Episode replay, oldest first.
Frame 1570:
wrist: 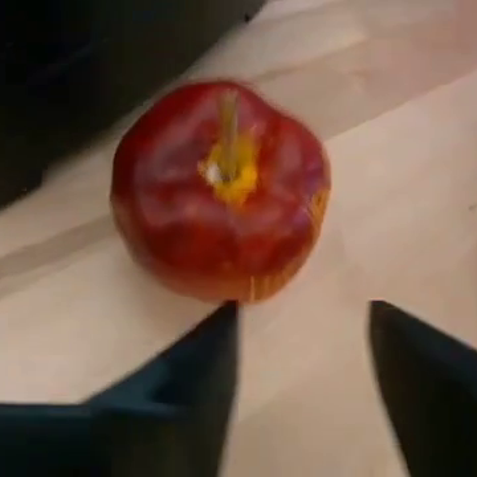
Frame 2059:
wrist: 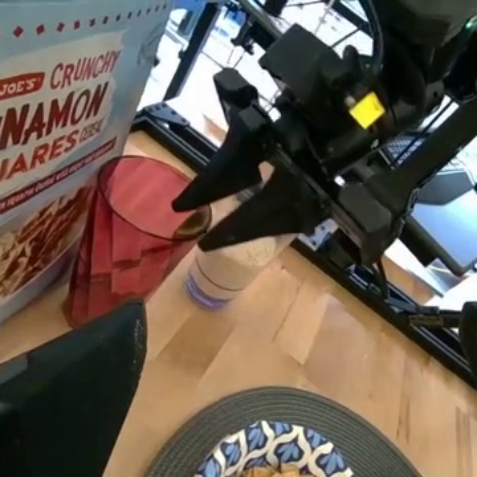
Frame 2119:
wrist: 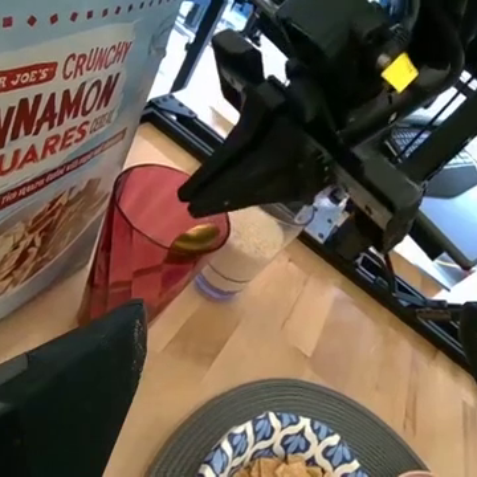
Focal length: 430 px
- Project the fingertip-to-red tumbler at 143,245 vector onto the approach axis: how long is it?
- 7.0 inches along the approach axis.
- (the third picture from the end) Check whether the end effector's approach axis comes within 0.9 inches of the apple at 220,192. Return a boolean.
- false
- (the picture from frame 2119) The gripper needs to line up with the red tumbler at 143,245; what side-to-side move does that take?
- Looks like 3.7 inches left.
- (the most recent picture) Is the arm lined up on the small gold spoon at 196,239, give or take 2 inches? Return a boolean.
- false
